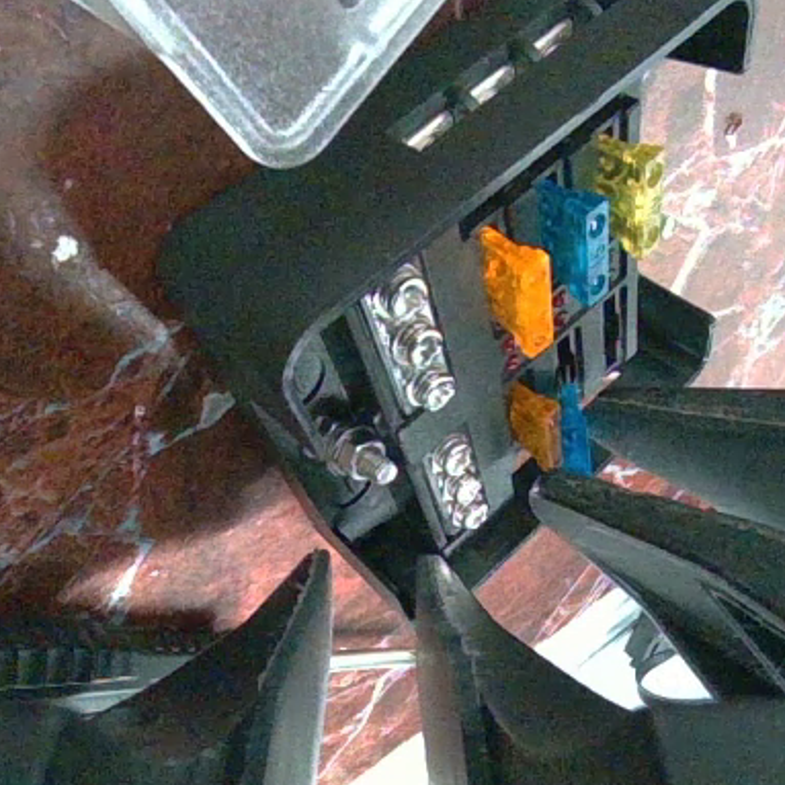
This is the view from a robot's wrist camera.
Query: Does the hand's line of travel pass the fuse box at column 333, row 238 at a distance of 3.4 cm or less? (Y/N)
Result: N
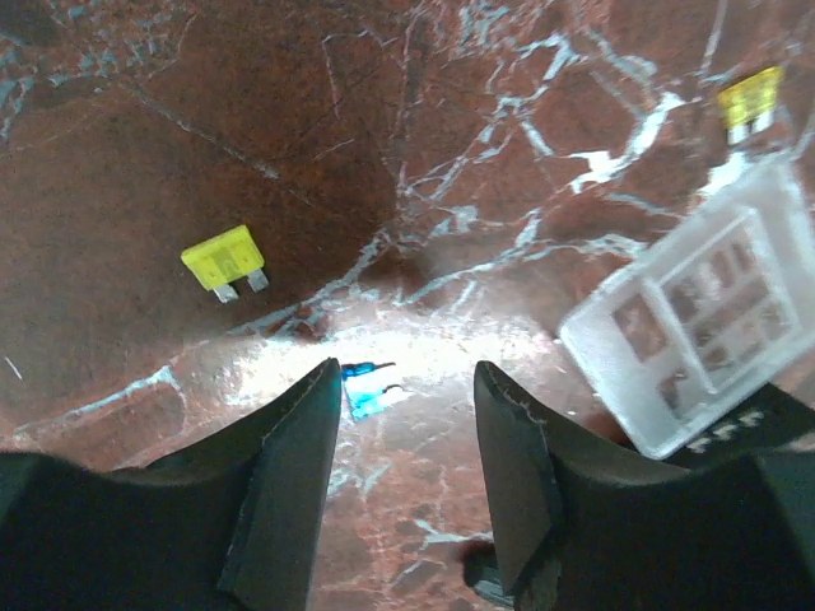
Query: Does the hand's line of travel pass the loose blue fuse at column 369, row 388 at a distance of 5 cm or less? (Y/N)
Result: Y
